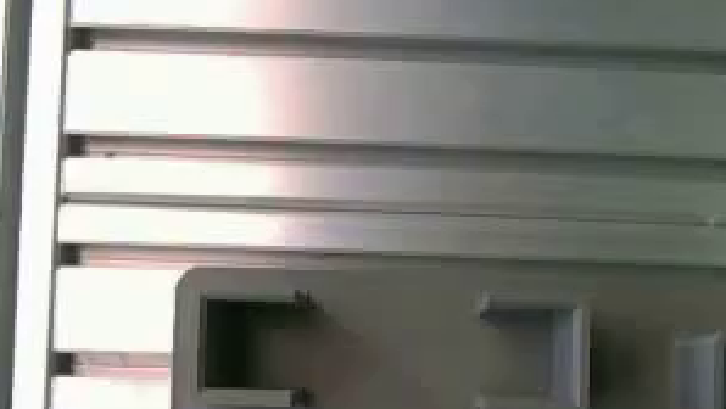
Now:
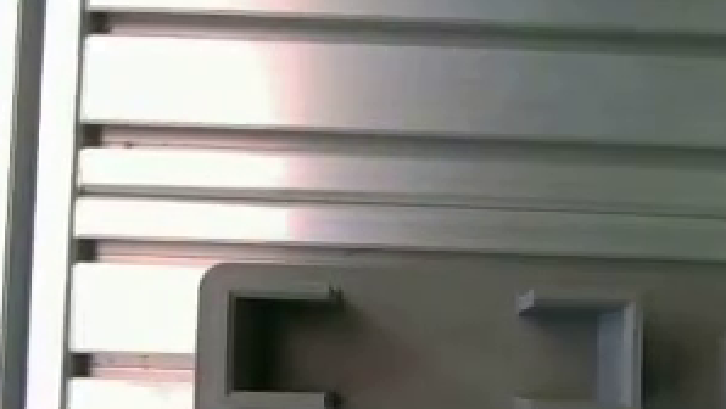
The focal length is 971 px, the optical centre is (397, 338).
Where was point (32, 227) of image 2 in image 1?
[18, 234]
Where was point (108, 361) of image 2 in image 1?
[89, 360]
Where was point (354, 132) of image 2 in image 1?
[326, 142]
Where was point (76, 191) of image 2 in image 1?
[60, 198]
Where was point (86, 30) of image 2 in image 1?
[69, 45]
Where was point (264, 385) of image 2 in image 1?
[236, 383]
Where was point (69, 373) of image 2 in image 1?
[53, 372]
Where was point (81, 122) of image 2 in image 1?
[65, 133]
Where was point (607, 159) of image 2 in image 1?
[564, 168]
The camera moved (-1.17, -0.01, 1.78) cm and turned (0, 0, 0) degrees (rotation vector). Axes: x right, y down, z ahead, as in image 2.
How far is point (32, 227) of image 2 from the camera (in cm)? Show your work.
In image 1: (18, 234)
Lens distortion: small
Corrected for the turn = (18, 234) rotated by (0, 0, 0) degrees = (18, 234)
Parallax in x = 18 - 32 = -14 px
Pixels from centre = 18 - 397 = -379 px
Depth = (focal length * move right - pixels from centre * move ahead) / parallax = (971 * (-1.17) - (-379) * 1.78) / (-14) = (-1136.07 - (-674.62)) / (-14) = -461.45 / (-14) = 33.0 cm
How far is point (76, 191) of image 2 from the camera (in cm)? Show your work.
In image 1: (60, 198)
Lens distortion: small
Corrected for the turn = (60, 198) rotated by (0, 0, 0) degrees = (60, 198)
Parallax in x = 60 - 76 = -16 px
Pixels from centre = 60 - 397 = -337 px
Depth = (focal length * move right - pixels from centre * move ahead) / parallax = (971 * (-1.17) - (-337) * 1.78) / (-16) = (-1136.07 - (-599.86)) / (-16) = -536.21 / (-16) = 33.5 cm
